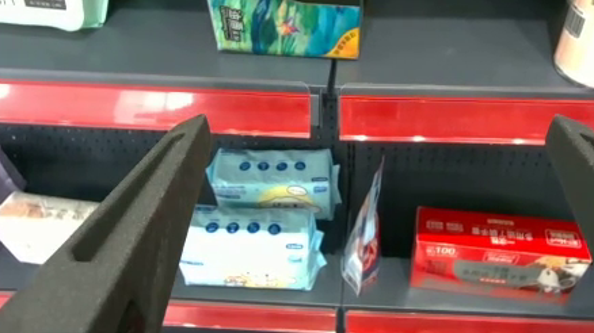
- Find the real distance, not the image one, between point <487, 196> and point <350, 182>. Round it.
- 24 cm
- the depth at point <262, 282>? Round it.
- 68 cm
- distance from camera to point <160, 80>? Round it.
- 41 cm
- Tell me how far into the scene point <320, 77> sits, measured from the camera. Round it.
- 40 cm
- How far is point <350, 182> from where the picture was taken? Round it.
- 78 cm
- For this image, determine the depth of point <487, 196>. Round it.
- 76 cm
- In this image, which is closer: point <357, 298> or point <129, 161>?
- Point <357, 298>
